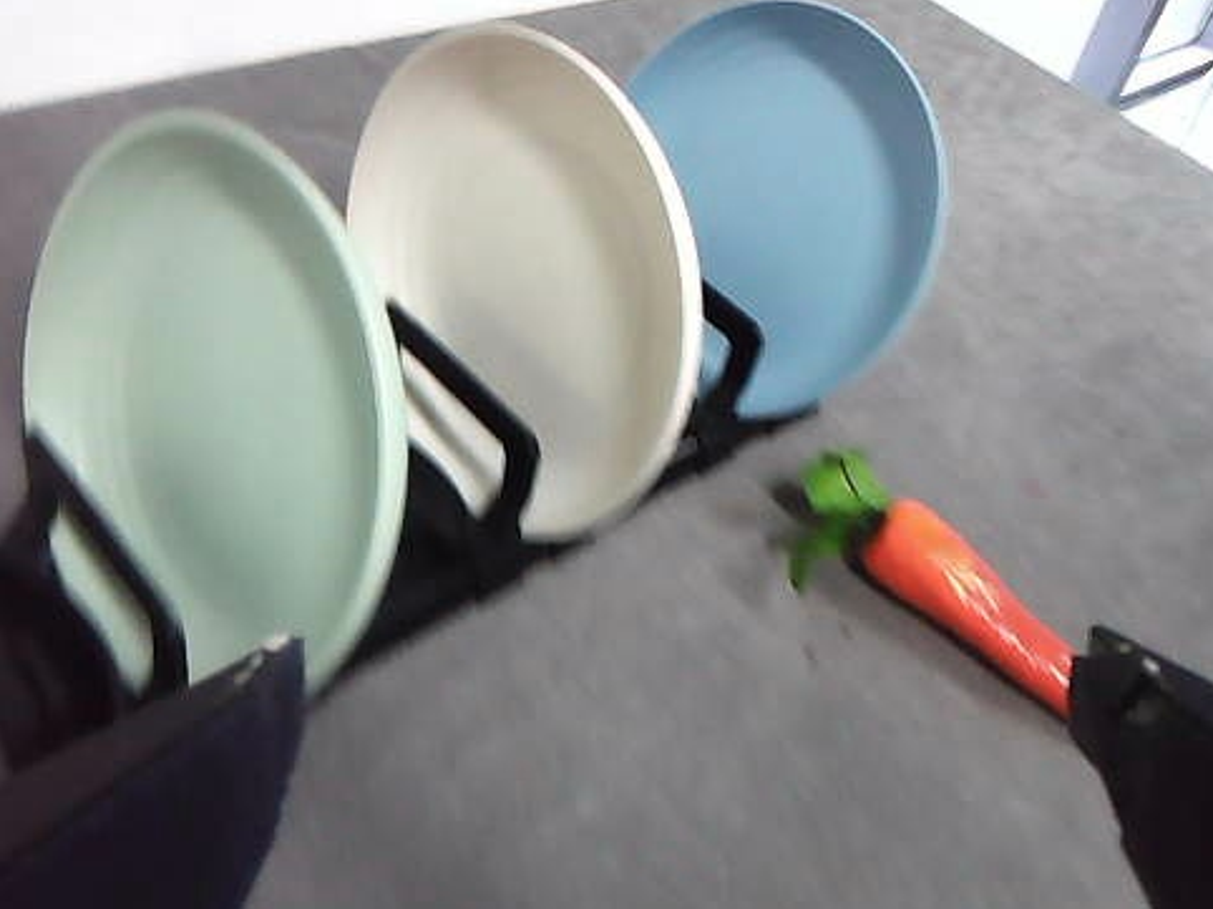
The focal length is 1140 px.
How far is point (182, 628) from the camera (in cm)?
38.0
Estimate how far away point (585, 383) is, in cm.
47.5
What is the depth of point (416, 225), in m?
0.519
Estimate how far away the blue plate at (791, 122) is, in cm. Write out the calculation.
Real size ≈ 19.2 cm
Opposite edges: (747, 4), (870, 359)
Size in pixels = √((870 - 747)² + (359 - 4)²) = 376 px
Distance from the camera = focal length · real size / size in pixels = 1140 · 19.2 / 376 = 58.2 cm
